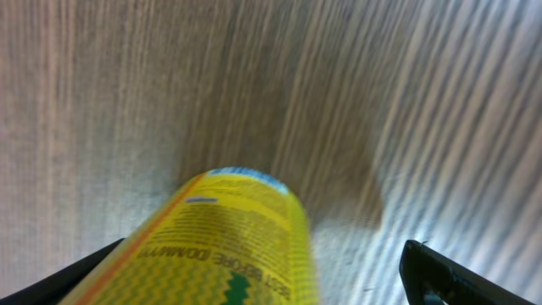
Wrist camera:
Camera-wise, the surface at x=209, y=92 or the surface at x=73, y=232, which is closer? The surface at x=209, y=92
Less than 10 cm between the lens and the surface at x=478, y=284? Yep
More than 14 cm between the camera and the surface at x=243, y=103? Nope
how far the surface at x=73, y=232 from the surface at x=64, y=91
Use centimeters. 6.5 cm
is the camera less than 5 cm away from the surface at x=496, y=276 Nope
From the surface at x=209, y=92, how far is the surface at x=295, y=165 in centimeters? 4.3 cm
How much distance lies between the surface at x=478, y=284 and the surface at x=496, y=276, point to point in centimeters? 6.6 cm
